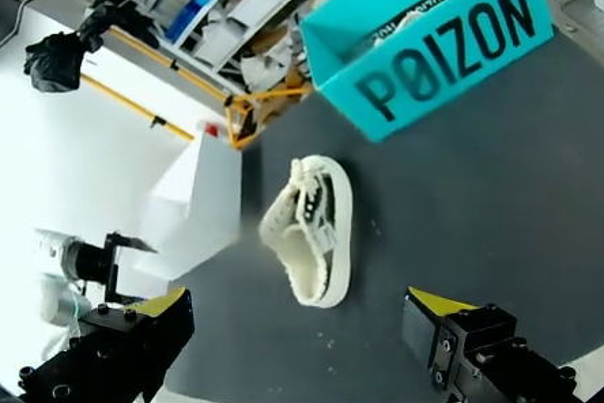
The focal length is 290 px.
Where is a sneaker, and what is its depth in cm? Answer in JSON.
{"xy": [310, 228], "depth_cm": 39.1}
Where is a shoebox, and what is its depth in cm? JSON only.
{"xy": [441, 34], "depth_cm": 30.7}
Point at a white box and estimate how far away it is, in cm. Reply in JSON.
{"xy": [196, 199], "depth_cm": 61.3}
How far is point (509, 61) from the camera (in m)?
0.33
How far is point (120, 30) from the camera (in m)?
1.66
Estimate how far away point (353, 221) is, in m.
0.45
